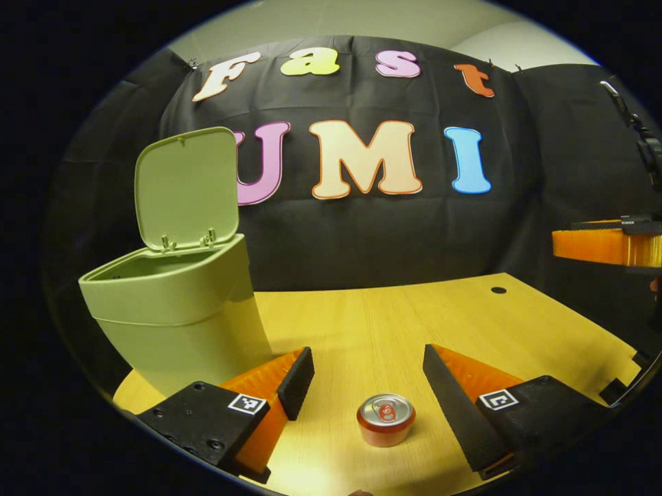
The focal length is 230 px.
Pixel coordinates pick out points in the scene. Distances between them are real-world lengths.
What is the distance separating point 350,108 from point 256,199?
1.503ft

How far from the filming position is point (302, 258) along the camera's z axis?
0.72m

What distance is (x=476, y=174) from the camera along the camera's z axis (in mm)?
588

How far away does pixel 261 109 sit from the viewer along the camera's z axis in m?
0.59

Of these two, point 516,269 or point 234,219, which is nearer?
point 234,219

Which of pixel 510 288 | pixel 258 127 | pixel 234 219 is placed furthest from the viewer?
pixel 258 127

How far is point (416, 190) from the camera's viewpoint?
24.74 inches

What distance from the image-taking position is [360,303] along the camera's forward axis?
0.60 meters

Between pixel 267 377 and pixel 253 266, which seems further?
pixel 253 266

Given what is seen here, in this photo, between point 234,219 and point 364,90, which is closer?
point 234,219

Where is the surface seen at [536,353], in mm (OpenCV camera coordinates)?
(396, 245, 241)

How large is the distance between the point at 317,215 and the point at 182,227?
0.43 metres

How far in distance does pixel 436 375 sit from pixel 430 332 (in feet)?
1.24

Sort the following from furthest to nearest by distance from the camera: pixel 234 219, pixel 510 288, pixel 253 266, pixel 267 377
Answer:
pixel 253 266 > pixel 510 288 > pixel 234 219 > pixel 267 377

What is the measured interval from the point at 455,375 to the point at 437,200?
65.6cm

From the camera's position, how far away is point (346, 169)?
24.84 inches

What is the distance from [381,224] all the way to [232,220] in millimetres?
470

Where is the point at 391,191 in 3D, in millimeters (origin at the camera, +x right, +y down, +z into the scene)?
(181, -200, 638)

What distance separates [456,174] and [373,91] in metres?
0.44

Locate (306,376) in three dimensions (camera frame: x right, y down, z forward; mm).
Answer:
(-20, 97, 125)

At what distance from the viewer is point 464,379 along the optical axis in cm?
7.7

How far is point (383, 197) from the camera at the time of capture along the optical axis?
64.1 cm

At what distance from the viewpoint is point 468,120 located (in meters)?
0.55
